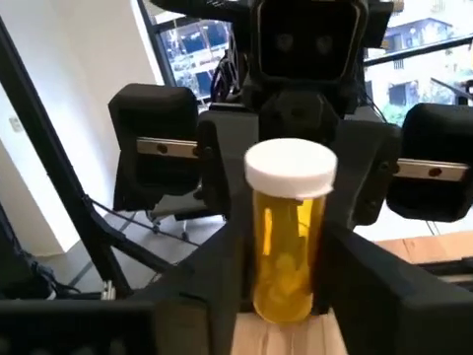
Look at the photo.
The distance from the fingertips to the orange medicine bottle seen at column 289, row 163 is 35 millimetres.
